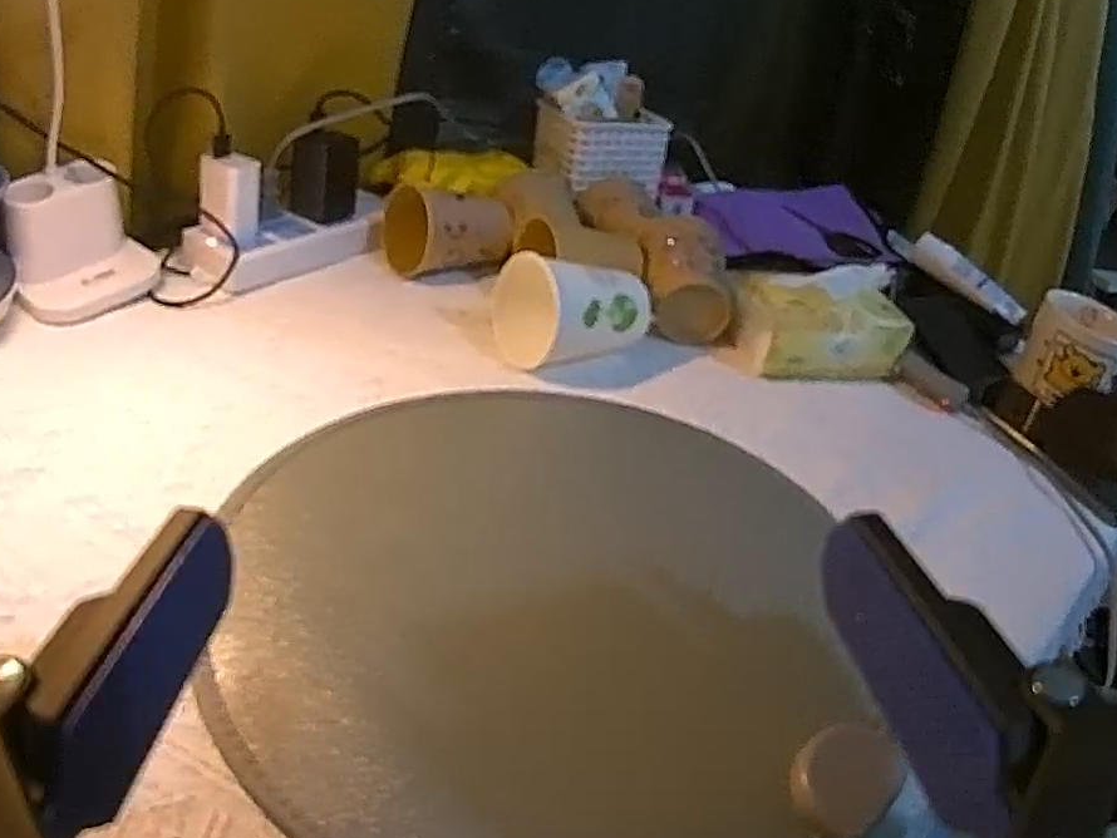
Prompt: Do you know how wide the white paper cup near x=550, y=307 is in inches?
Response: 2.5 inches.

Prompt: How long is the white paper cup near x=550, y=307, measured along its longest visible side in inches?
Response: 4.1 inches.

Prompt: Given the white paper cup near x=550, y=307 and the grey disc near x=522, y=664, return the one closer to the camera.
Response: The grey disc.

